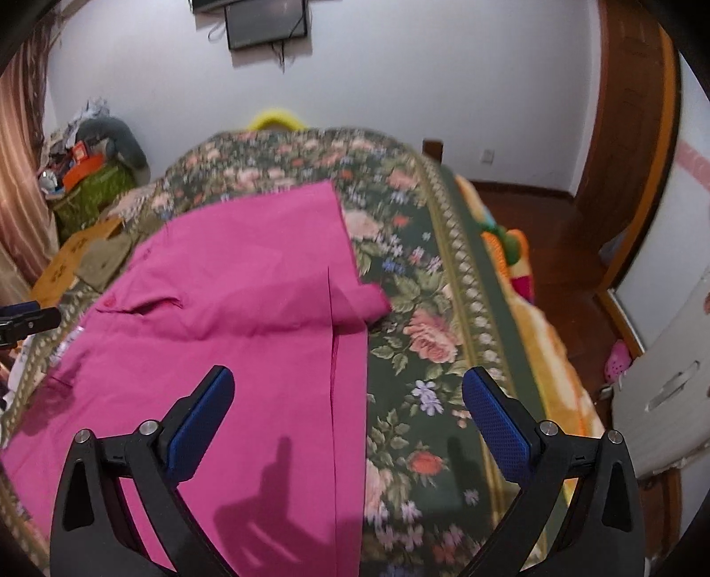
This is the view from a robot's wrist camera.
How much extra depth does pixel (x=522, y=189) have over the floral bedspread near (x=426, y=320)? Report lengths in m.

1.319 metres

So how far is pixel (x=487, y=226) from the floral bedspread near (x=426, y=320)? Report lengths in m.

0.182 metres

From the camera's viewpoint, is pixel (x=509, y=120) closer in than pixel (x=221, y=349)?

No

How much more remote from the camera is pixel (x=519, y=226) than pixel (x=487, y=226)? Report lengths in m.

1.001 metres

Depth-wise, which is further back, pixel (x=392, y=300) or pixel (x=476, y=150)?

Pixel (x=476, y=150)

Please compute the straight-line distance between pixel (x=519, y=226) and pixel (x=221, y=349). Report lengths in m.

1.635 metres

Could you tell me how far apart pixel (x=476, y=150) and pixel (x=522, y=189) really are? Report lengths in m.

0.514 metres

